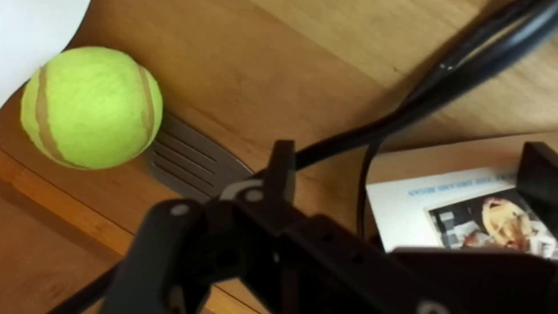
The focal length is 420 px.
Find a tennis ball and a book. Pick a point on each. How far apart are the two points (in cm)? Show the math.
Tennis ball: at (92, 109), depth ≈ 18.5 cm
Book: at (409, 206), depth ≈ 17.6 cm
Gap in the image plane ≈ 14.5 cm
Depth gap = 18.5 − 17.6 = 0.9 cm
Total distance = √(gap in the image plane² + depth gap²) = √(14.5² + 0.9²) = 14.5 cm
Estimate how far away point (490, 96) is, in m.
0.168
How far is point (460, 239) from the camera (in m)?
0.171
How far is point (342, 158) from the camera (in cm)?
21.9
